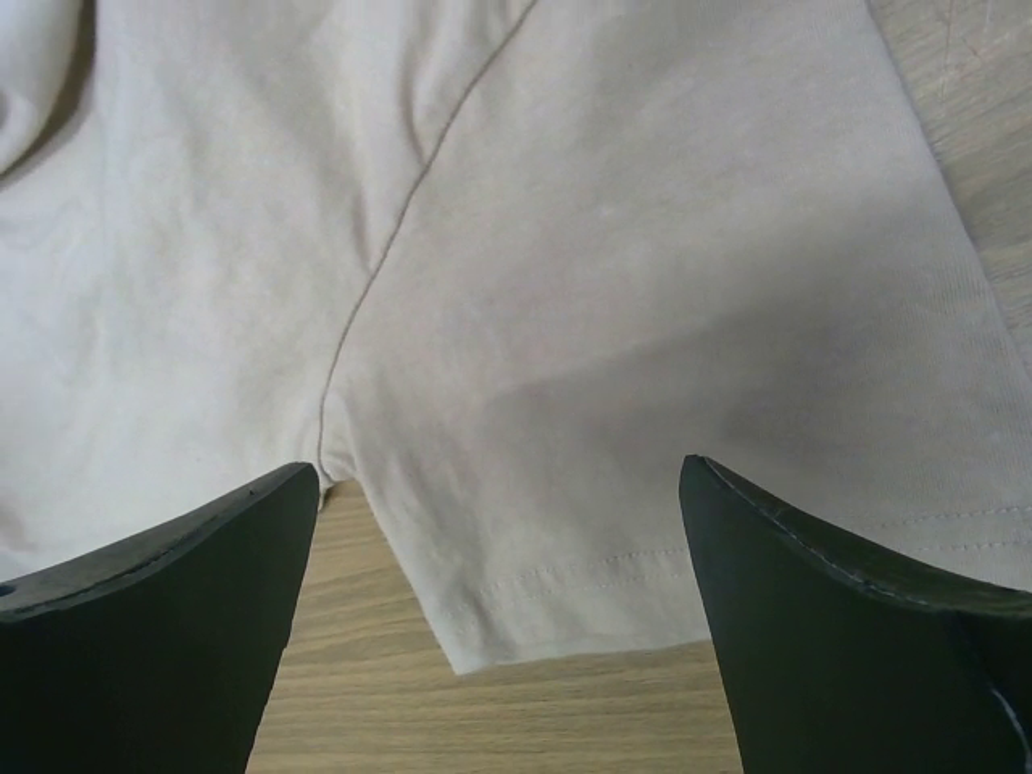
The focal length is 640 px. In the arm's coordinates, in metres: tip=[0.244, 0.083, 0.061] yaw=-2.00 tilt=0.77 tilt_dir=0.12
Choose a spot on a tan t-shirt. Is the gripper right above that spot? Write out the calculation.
Tan t-shirt: at (486, 258)
Spot straight below the gripper: (562, 429)
Offset right in the image ≈ -0.022 m
Offset up in the image ≈ 0.048 m
Image right, in the arm's axes = (cos(yaw), sin(yaw)) = (cos(-2.00), sin(-2.00)) = (-0.416, -0.909)
Image up, in the arm's axes = (-sin(yaw), cos(yaw)) = (0.909, -0.416)
Move = offset right * image right + offset up * image up = -0.022 * (-0.416, -0.909) + 0.048 * (0.909, -0.416) = (0.053, 0.000) m
Target = tip + move = (0.244, 0.083) + (0.053, 0.000) = (0.297, 0.083) m
Length of the move = sqrt(0.053^2 + 0.000^2) = 0.053 m
Lined up (within 0.02 m)? 0.053 >= 0.02, so no
